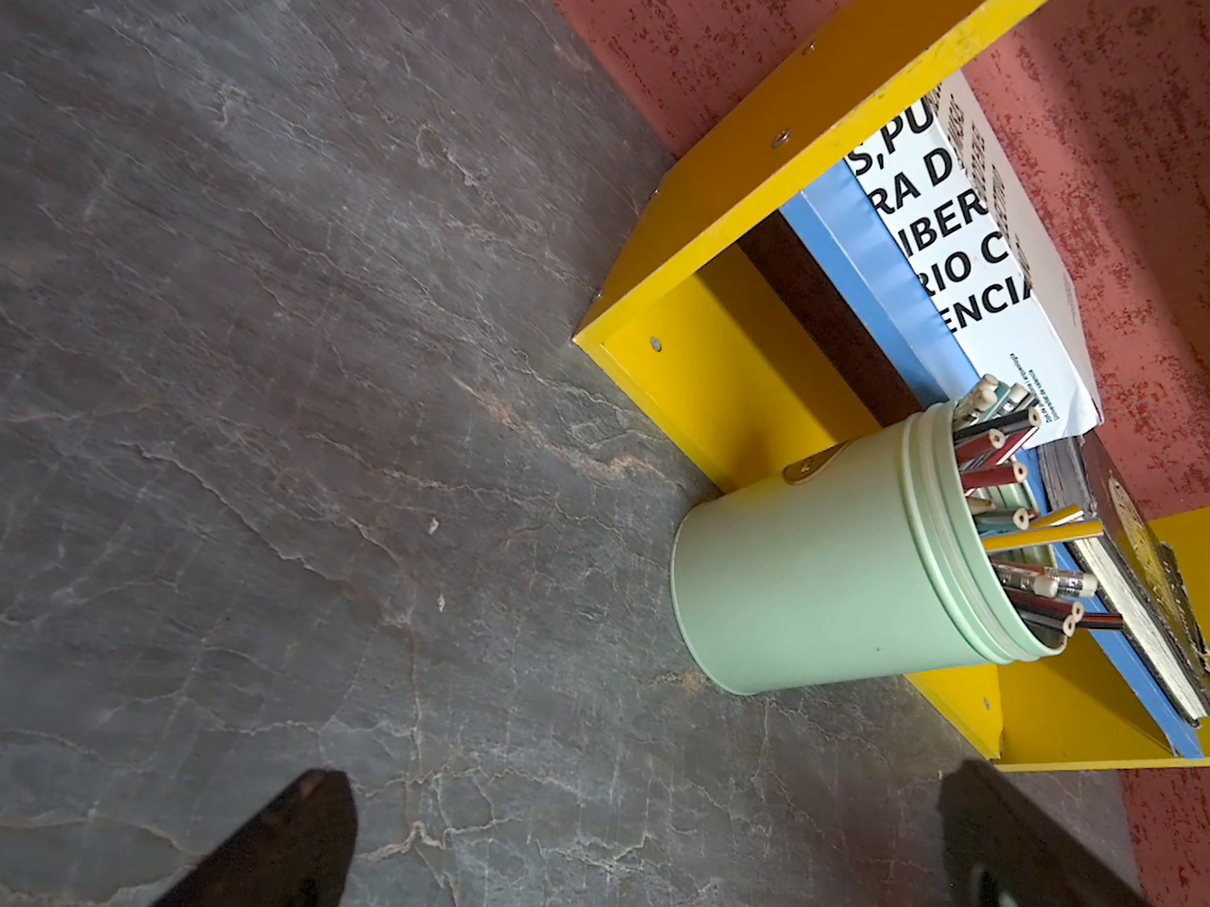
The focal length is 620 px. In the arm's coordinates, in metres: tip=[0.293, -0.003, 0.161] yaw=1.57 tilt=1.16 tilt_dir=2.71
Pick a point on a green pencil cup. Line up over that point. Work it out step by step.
Green pencil cup: at (830, 572)
Spot straight below the gripper: (306, 807)
Gap right in the image ≈ 0.165 m
Gap up in the image ≈ 0.084 m
Image right, in the arm's axes = (cos(yaw), sin(yaw)) = (cos(1.57), sin(1.57)) = (0.001, 1.000)
Image up, in the arm's axes = (-sin(yaw), cos(yaw)) = (-1.000, 0.001)
Move = gap right * image right + gap up * image up = 0.165 * (0.001, 1.000) + 0.084 * (-1.000, 0.001) = (-0.084, 0.165) m
New position = tip + move = (0.293, -0.003) + (-0.084, 0.165) = (0.209, 0.162) m
Distance to move = sqrt((-0.084)^2 + 0.165^2) = 0.185 m
Lined up before the move (within 0.02 m)? 0.185 >= 0.02, so no
